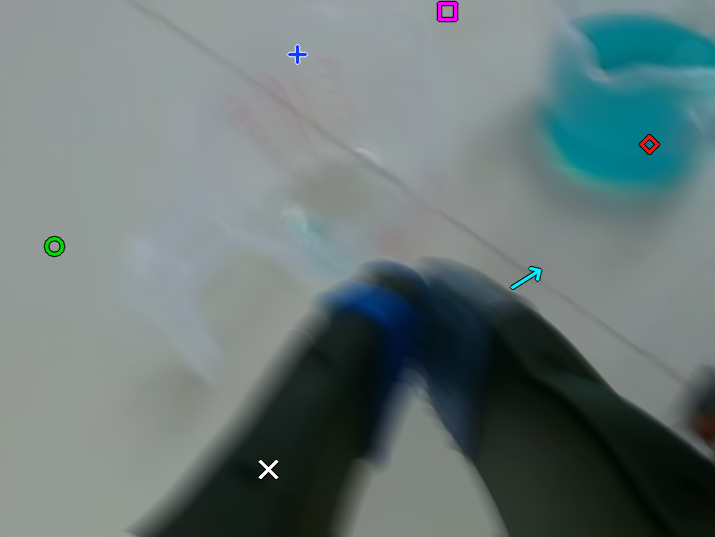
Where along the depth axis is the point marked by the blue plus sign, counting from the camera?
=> Roughly 23.7 centimetres
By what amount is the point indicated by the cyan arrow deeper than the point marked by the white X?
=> Roughly 20.6 centimetres
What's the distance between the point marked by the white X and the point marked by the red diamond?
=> Roughly 23.1 centimetres
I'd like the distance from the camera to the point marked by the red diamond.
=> Roughly 24.5 centimetres
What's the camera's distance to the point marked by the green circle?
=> Roughly 31.7 centimetres
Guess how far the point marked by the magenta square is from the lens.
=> Roughly 33.2 centimetres
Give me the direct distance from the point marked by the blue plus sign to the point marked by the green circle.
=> Roughly 16.9 centimetres
